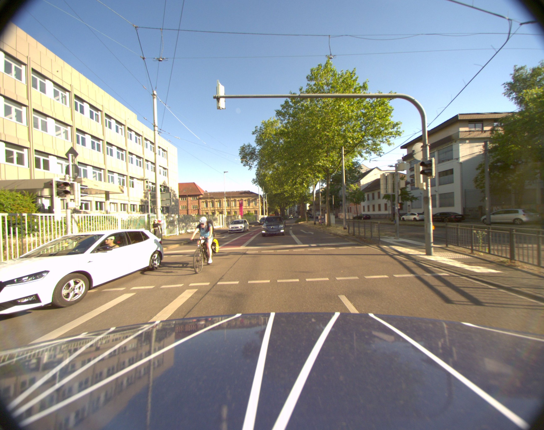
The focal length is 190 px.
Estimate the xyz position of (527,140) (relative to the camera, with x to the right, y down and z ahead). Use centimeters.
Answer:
(2328, -695, 1747)

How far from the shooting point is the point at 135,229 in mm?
14178

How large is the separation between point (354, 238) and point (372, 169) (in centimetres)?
5903

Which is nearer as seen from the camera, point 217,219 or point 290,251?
point 290,251

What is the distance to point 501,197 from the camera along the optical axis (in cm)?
2422

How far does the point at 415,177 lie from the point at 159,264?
9243 millimetres

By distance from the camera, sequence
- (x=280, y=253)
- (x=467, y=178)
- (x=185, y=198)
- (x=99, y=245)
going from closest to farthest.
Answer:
1. (x=99, y=245)
2. (x=280, y=253)
3. (x=467, y=178)
4. (x=185, y=198)

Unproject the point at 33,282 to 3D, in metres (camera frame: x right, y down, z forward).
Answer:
(-4.27, 1.17, 3.41)

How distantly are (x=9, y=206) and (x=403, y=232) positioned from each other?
970 inches

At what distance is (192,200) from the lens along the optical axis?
7785 centimetres

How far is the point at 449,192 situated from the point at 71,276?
4259cm

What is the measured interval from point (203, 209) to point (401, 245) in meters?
77.3

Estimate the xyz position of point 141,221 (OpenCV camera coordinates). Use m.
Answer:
(-10.14, 0.32, 14.68)

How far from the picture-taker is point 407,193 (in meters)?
35.3

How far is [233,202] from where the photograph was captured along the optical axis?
255 feet

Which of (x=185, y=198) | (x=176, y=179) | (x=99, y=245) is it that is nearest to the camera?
(x=99, y=245)

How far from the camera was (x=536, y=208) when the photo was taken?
20.9 m

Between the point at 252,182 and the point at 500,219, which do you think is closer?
the point at 500,219

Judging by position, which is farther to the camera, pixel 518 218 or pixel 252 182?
pixel 252 182

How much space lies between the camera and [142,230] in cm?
1412

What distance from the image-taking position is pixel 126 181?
35.3m

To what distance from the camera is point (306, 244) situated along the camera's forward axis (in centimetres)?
1060

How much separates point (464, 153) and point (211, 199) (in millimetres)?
72982
